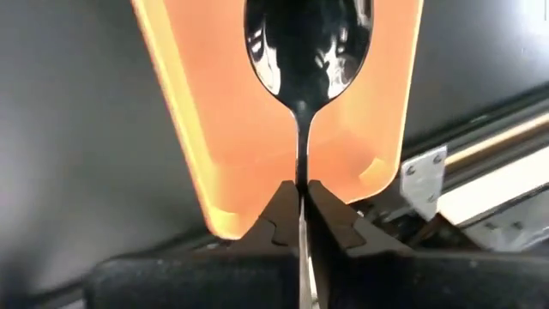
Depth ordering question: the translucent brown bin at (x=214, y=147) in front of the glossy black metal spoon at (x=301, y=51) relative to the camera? Nope.
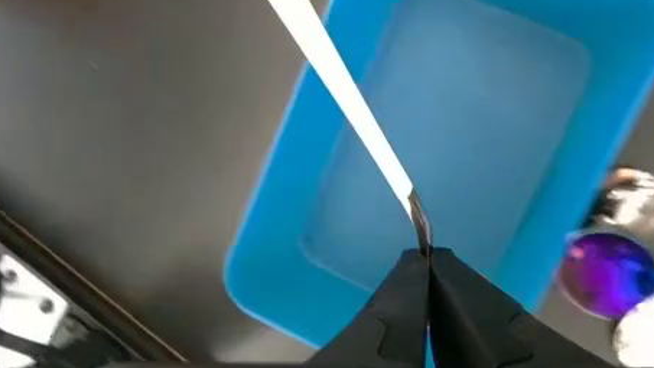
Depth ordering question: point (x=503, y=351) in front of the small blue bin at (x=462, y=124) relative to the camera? Yep.
